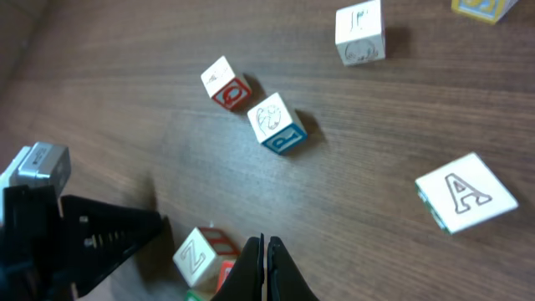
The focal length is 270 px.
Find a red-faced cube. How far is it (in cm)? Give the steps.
Pixel: (227, 87)
Edge pixels: (210, 67), (241, 103)
Size in the image = √((241 − 210)² + (103 − 67)²) = 48 px
True size ≈ 4.2 cm
Distance = focal length × true size ÷ size in the image = 270 × 4.2 ÷ 48 = 23.6 cm
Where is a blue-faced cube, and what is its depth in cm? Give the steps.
Pixel: (276, 122)
Edge pixels: (261, 103), (290, 147)
Size in the image = √((290 − 261)² + (147 − 103)²) = 53 px
True size ≈ 4.1 cm
Distance = focal length × true size ÷ size in the image = 270 × 4.1 ÷ 53 = 20.9 cm
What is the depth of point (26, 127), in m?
0.48
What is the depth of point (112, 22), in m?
0.44
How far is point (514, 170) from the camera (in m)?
0.14
